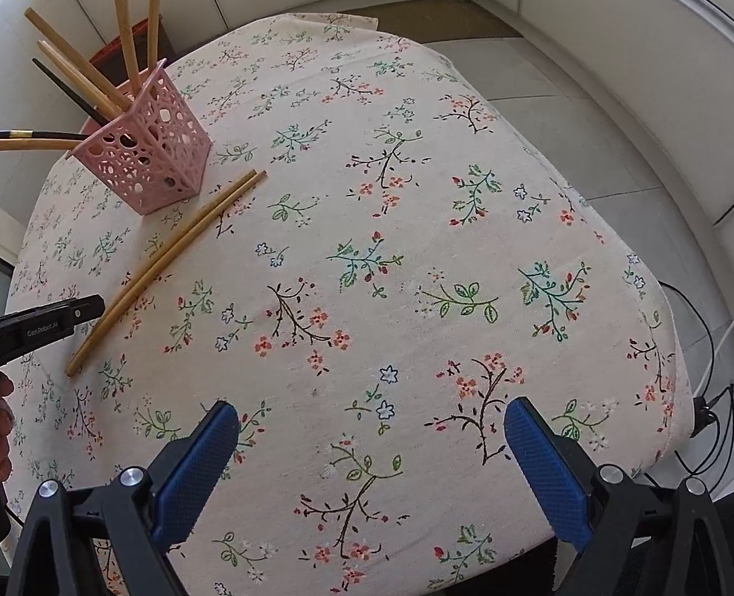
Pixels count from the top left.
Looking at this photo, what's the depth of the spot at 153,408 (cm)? Around 18.3 centimetres.
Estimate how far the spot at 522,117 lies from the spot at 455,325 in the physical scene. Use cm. roughly 61.2 centimetres
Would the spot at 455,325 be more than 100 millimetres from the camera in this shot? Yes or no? yes
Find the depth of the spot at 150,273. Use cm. I'd say 21.7 centimetres.
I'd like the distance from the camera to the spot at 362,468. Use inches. About 6.1 inches from the camera.
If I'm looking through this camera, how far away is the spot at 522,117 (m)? The camera is 0.571 metres from the spot at 522,117.
